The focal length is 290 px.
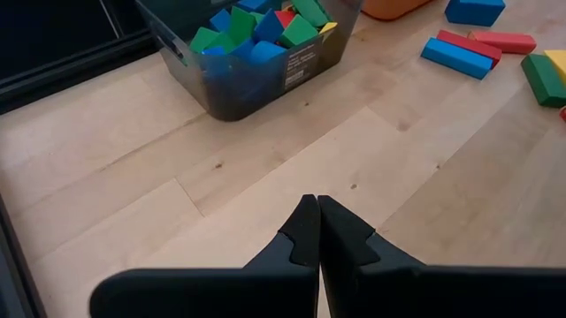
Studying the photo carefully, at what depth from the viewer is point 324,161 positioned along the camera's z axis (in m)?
0.26

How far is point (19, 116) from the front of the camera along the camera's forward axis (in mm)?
272

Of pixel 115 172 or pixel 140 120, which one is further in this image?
pixel 140 120

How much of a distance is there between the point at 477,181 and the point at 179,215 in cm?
26.0

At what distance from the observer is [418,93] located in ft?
1.04

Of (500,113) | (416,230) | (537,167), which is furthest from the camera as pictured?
(500,113)

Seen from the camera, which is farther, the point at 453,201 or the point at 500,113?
the point at 500,113

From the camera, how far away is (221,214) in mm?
229

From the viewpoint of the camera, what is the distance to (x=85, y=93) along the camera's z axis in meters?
0.29

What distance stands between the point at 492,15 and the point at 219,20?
0.36 meters

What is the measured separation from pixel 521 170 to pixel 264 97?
0.828 ft

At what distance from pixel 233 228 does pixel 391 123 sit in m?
0.18

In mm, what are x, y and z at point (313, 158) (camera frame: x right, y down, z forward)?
(26, -3, 262)

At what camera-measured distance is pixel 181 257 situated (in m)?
0.21

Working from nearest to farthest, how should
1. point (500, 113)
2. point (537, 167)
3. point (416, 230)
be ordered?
point (416, 230)
point (537, 167)
point (500, 113)

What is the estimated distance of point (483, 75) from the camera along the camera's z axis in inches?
12.91

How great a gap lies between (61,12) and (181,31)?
1023mm

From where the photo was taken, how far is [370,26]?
382mm

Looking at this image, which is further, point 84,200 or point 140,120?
point 140,120

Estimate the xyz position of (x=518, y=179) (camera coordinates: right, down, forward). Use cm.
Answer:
(21.4, 1.6, 26.0)

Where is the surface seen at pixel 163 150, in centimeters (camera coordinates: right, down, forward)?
(-11.1, -1.0, 25.9)

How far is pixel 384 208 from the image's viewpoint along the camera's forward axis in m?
0.24

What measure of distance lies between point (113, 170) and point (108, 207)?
0.112 feet
